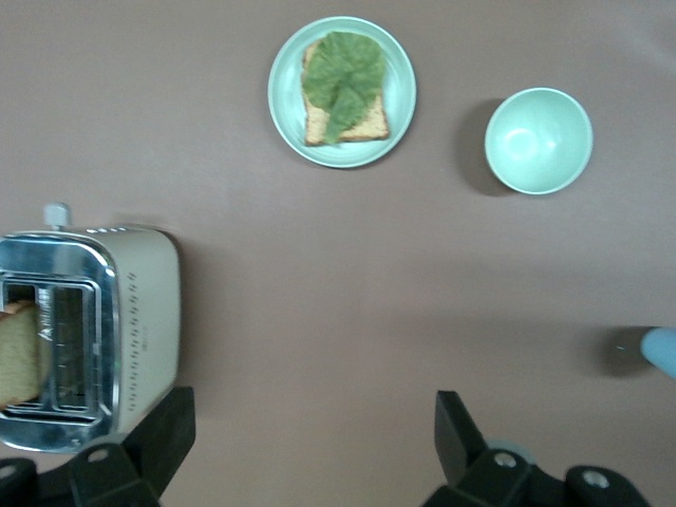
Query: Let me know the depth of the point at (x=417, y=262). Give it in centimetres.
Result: 60.0 cm or so.
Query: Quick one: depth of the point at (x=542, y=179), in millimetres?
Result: Roughly 556 mm from the viewpoint.
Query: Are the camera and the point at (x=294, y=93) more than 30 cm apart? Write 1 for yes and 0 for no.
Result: 1
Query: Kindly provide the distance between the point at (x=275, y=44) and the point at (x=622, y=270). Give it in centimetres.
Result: Looks like 59.6 cm.
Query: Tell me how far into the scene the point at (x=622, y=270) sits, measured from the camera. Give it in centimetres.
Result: 59.2 cm or so.
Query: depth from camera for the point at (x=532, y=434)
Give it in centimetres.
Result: 62.4 cm, roughly.
